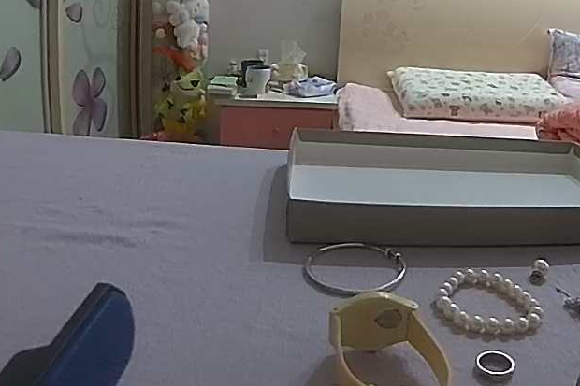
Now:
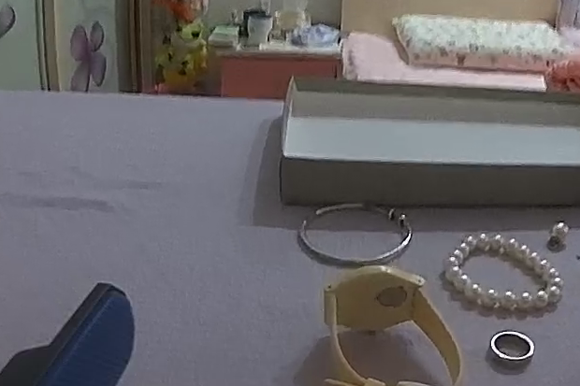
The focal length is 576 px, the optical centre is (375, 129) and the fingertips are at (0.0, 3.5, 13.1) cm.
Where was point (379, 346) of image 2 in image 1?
[378, 362]
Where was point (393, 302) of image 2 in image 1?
[390, 324]
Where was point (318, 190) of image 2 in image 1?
[321, 230]
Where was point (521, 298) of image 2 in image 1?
[504, 323]
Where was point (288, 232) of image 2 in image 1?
[295, 267]
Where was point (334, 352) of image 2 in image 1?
[339, 365]
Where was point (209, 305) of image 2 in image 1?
[226, 327]
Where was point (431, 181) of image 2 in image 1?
[425, 222]
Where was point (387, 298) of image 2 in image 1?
[385, 320]
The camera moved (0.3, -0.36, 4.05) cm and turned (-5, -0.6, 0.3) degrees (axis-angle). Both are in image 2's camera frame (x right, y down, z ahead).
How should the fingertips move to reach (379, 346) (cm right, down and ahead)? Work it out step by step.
Same point in image 1: (378, 362)
Lens distortion: too large to triangulate
Estimated depth ≈ 25.9 cm
Right of the camera ≈ 0.2 cm
Down from the camera ≈ 10.3 cm
From the fingertips = (right, down, depth) − fingertips = (0.2, 10.3, 25.9) − (0.0, 3.5, 13.1) = (0.2, 6.8, 12.8) cm
Would the fingertips close on that exact spot? no
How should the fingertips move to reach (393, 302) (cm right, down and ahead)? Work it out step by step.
Same point in image 1: (390, 324)
Lens distortion: too large to triangulate
Estimated depth ≈ 25.8 cm
Right of the camera ≈ 0.8 cm
Down from the camera ≈ 8.0 cm
From the fingertips = (right, down, depth) − fingertips = (0.8, 8.0, 25.8) − (0.0, 3.5, 13.1) = (0.8, 4.5, 12.7) cm
Would the fingertips close on that exact spot? no
